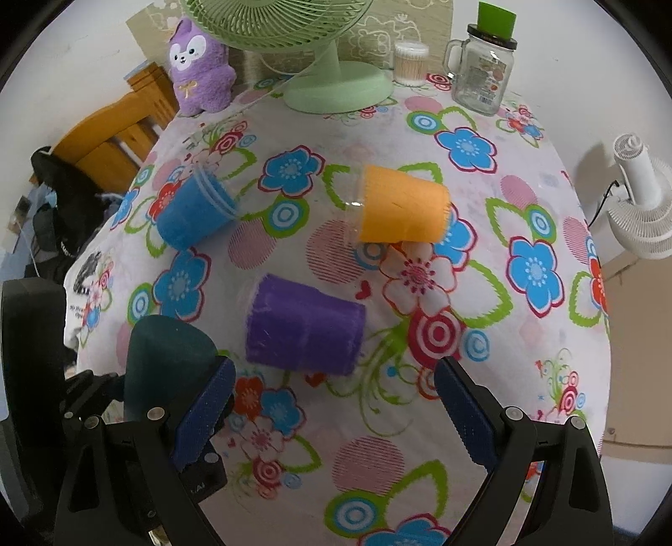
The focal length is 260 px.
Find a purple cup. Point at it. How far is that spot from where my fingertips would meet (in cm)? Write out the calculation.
Where the fingertips would meet: at (336, 358), depth ≈ 12.9 cm
Purple cup: at (305, 324), depth ≈ 15.3 cm
Forward = object depth − fingertip depth = 15.3 − 12.9 = 2.4 cm
Right of the fingertips ≈ -1.8 cm
Down from the fingertips ≈ -1.5 cm
Total distance = √(forward² + right² + down²) = √(2.4² + (-1.8)² + (-1.5)²) = 3.4 cm
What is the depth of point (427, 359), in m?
0.19
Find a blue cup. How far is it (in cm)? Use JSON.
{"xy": [195, 212], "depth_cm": 21.0}
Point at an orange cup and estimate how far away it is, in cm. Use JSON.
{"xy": [403, 210], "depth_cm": 17.8}
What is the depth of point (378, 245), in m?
0.23
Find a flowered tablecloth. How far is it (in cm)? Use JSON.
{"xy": [525, 336], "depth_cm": 18.5}
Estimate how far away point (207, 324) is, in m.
0.23
